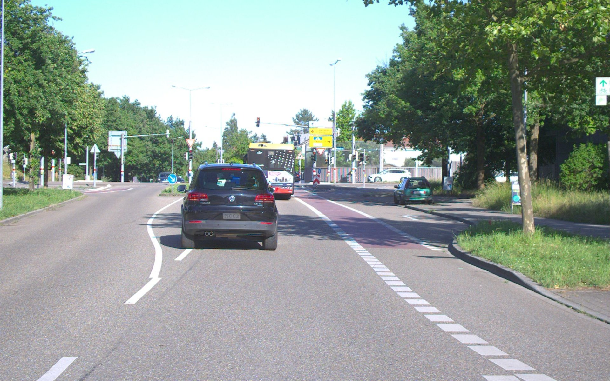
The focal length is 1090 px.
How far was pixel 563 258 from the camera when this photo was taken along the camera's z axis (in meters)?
18.1

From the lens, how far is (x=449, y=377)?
8476 mm

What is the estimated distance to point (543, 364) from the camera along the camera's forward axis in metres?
9.13

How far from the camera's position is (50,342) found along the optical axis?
979cm

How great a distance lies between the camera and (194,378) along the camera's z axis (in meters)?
8.15

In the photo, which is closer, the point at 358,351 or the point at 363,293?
the point at 358,351

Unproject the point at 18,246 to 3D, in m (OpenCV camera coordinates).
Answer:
(-5.69, 1.20, 21.80)

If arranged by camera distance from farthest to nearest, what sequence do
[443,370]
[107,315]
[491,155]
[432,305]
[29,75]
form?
[491,155], [29,75], [432,305], [107,315], [443,370]

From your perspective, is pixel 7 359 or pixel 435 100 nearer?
pixel 7 359

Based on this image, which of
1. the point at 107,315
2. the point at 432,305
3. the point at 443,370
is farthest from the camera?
the point at 432,305

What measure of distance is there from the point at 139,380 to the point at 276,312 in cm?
407

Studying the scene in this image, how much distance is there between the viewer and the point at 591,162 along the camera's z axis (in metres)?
50.6

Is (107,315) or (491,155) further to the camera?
(491,155)

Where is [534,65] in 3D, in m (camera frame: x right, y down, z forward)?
(4.58, -2.39, 21.51)

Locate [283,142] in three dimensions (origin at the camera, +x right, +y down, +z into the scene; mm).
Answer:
(-1027, -2361, 57916)

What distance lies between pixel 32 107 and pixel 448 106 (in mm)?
19888

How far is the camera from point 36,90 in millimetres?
43890

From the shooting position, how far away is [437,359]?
9.26 m

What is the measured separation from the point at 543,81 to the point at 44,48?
2728 centimetres

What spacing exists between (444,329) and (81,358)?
394cm

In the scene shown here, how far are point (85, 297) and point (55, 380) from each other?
208 inches

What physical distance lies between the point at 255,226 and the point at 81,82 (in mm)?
40051

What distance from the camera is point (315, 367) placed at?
8.72 m
